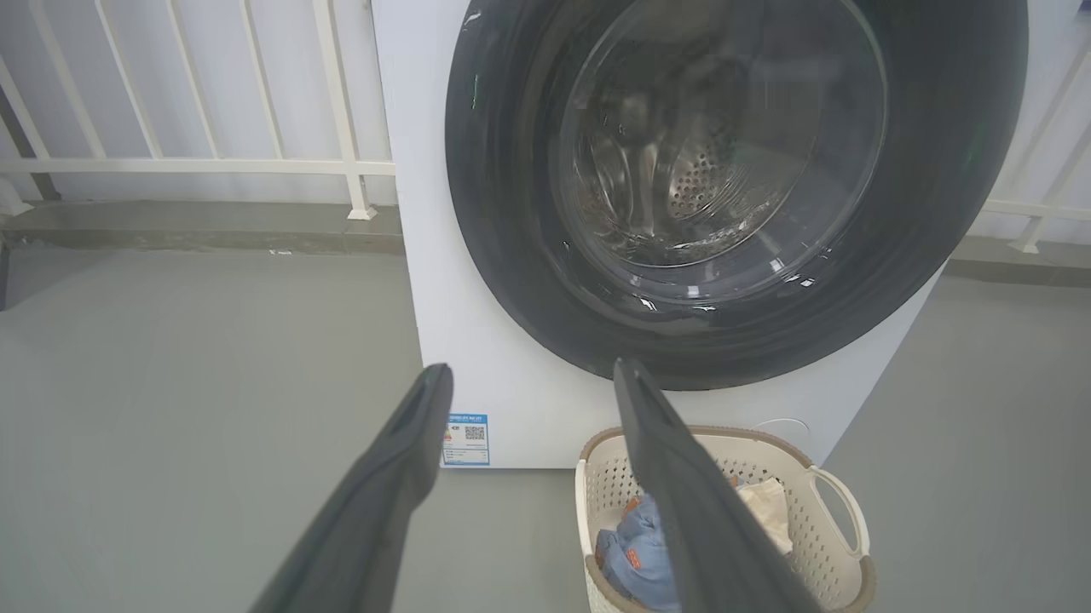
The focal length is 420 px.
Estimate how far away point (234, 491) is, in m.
0.608
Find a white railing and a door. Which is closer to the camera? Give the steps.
White railing: pixel (196, 167), depth ≈ 117.6 cm
Door: pixel (511, 256), depth ≈ 41.1 cm
Comparison: 41.1 < 117.6
Closer: door
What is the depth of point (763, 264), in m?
0.477
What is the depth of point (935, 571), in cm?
55.0
